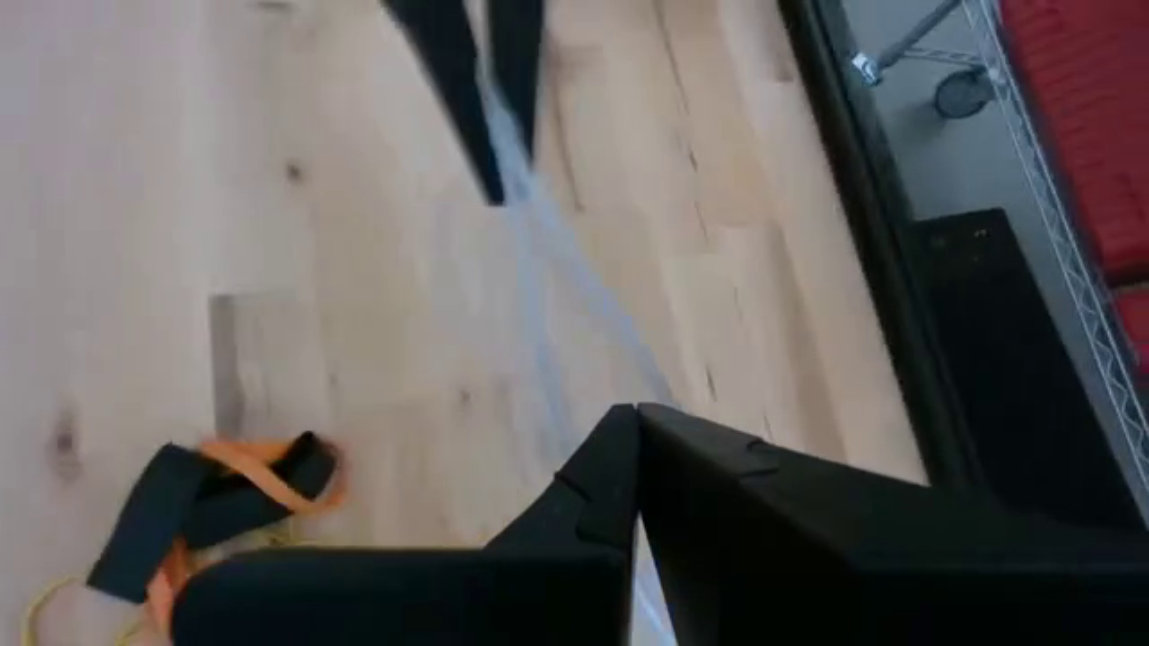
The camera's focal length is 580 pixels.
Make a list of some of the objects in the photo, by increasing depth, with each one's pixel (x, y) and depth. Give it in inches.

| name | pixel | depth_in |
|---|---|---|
| black and orange strap | [184, 501] | 8.1 |
| metal wire shelf | [1092, 300] | 37.6 |

